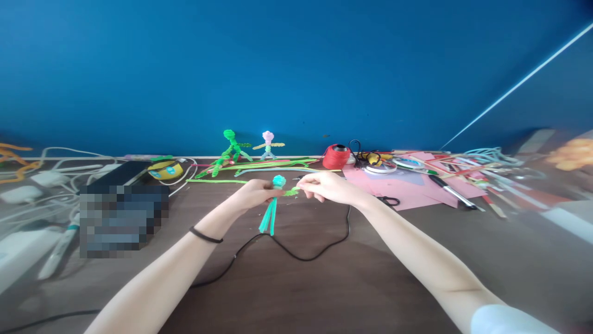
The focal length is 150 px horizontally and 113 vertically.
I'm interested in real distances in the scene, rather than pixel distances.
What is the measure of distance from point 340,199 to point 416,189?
334 mm

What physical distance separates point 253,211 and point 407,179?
458mm

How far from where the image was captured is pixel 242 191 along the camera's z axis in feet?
0.81

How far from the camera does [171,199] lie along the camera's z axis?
34.6 centimetres

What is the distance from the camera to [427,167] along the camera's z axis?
0.48 metres

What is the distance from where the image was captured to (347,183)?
22.7 cm

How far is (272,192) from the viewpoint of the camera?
263mm

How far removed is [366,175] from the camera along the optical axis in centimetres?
45.1

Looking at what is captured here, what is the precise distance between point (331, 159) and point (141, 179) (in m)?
0.51

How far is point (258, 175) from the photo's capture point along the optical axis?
1.409 feet

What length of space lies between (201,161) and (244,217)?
0.29 meters

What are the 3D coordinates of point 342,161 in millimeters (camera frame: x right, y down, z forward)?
(150, -28, 432)

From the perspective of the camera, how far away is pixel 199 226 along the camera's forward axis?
0.20 m

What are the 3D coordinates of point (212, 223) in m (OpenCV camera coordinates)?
(-0.111, 0.103, 0.207)

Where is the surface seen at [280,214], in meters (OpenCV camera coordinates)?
(-0.024, 0.136, 0.326)

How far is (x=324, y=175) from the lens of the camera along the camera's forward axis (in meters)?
0.25
